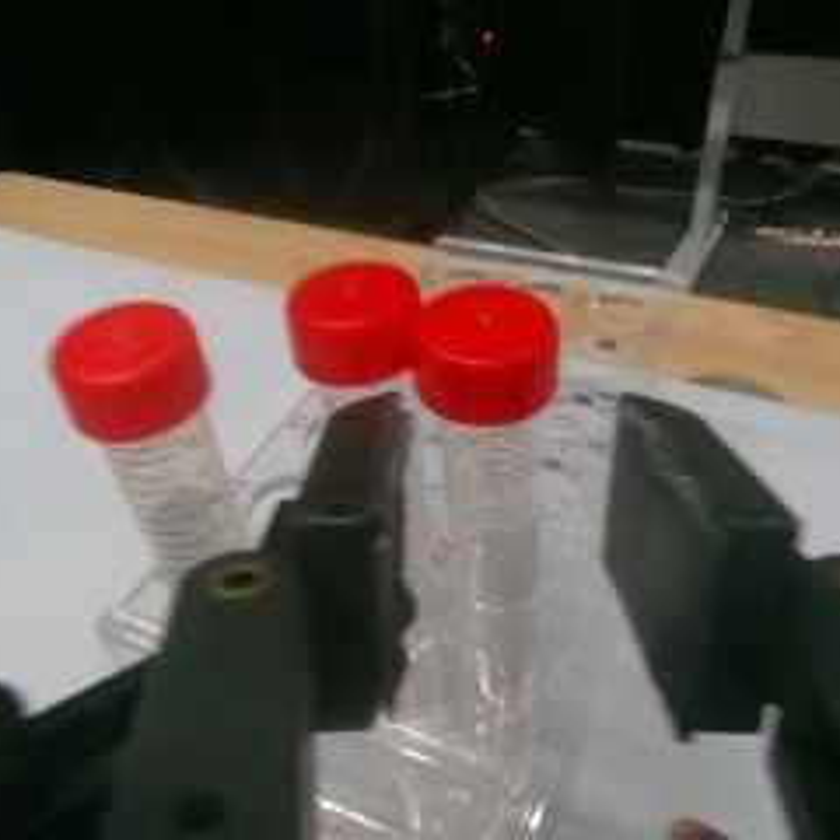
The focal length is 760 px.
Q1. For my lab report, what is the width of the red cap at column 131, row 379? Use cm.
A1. approximately 1.9 centimeters

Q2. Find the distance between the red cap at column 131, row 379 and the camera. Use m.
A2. approximately 0.103 meters

